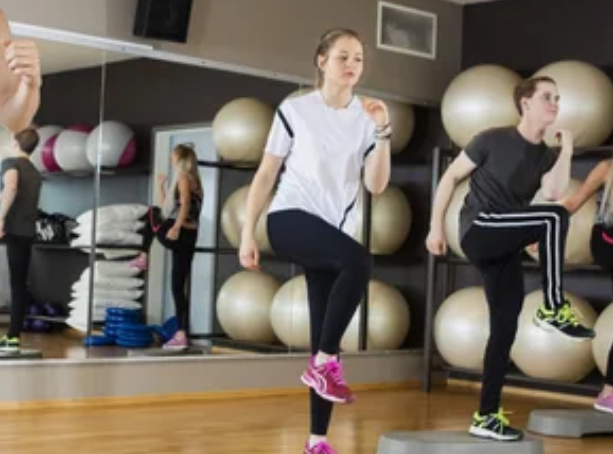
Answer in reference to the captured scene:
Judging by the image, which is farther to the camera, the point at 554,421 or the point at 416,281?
the point at 416,281

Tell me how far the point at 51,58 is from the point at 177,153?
853mm

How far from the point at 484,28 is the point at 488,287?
3.64 meters

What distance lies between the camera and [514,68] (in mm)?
7941

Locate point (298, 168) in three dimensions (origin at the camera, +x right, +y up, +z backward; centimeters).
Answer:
(-3, 18, -384)

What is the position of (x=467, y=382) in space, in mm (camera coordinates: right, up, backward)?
(1045, -1011, -7994)

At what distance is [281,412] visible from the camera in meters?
6.28

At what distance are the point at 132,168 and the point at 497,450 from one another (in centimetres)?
255

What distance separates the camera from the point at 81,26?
6.15 meters

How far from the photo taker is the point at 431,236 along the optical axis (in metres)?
4.90

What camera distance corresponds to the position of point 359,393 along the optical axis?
7.33 m

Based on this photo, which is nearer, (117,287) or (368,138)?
(368,138)

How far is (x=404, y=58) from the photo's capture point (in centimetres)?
787

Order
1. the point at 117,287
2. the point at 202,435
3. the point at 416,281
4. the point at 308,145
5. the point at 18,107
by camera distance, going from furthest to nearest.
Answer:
the point at 416,281, the point at 117,287, the point at 202,435, the point at 308,145, the point at 18,107

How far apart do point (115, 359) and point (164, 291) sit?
442 mm

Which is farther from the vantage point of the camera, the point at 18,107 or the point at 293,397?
the point at 293,397

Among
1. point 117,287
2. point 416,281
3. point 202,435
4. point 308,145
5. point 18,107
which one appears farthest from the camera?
point 416,281

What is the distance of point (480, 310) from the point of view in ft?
23.1

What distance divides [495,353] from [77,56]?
8.82ft

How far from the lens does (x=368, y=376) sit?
25.0 ft

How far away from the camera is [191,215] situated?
260 inches

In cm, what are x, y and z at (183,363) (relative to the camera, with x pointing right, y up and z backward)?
(-67, -74, -666)

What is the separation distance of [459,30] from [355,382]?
2.51 meters
